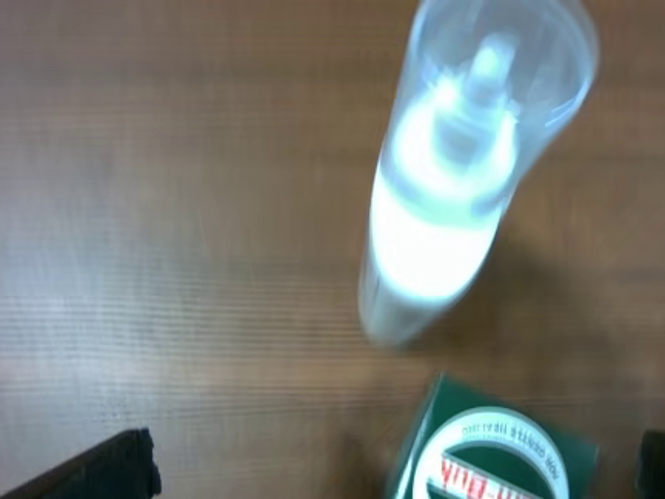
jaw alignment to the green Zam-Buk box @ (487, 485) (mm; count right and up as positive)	[+31, -67]
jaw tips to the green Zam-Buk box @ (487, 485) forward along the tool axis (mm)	52
